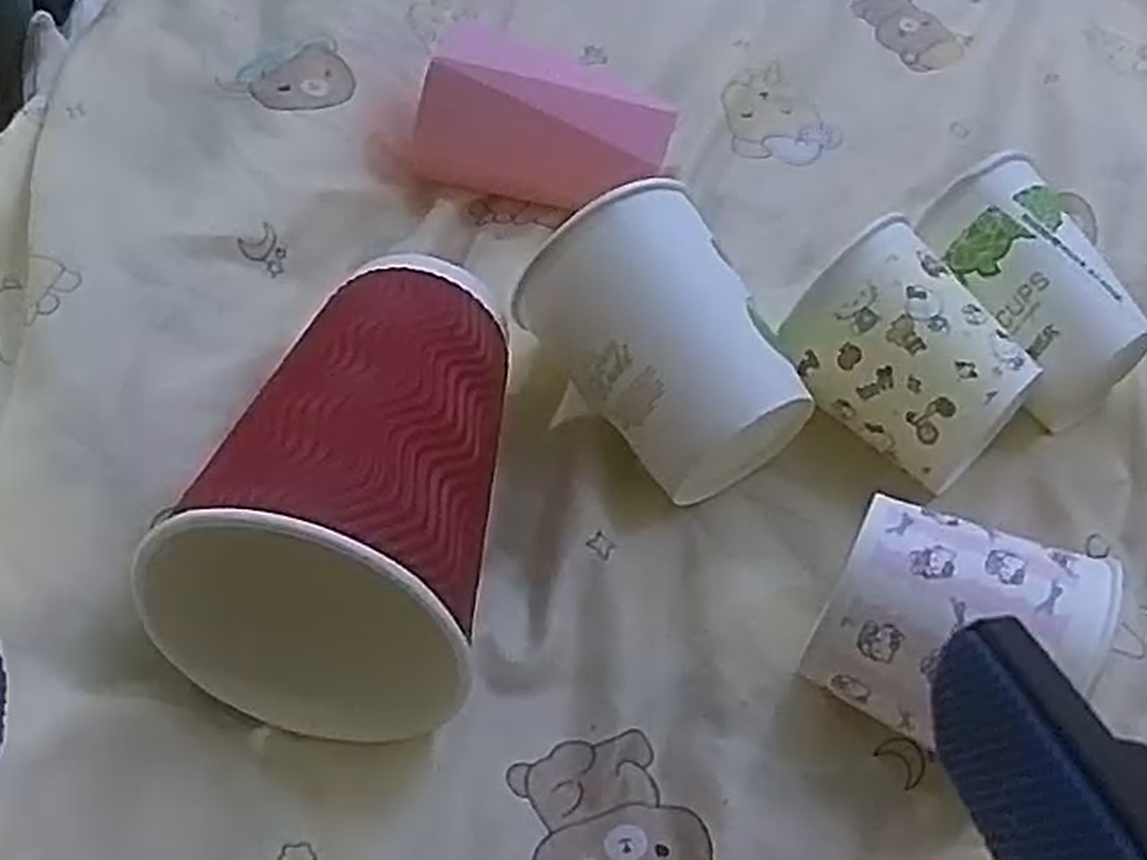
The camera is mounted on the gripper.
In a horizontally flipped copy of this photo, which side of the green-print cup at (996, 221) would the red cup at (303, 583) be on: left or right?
Right
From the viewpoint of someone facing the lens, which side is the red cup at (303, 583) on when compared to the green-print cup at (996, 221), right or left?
Right
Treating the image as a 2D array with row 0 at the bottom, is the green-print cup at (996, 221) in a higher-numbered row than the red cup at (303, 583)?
Yes
